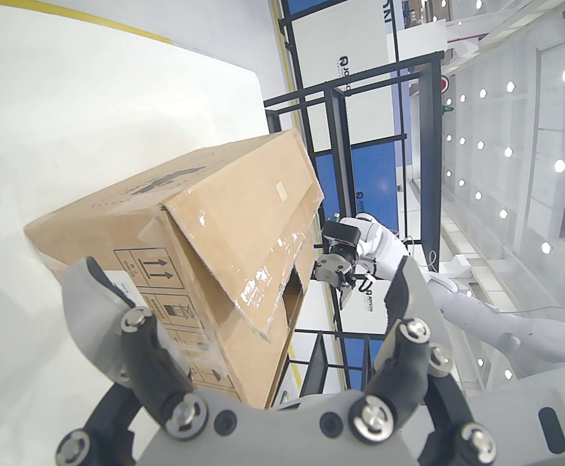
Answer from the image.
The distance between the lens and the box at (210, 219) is 15.2 centimetres.
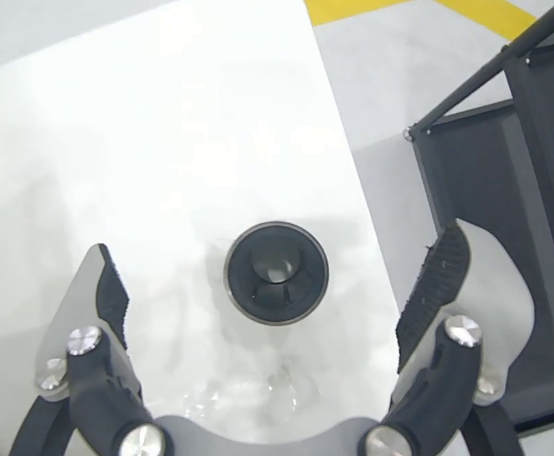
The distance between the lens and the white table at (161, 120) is 22.2 centimetres.
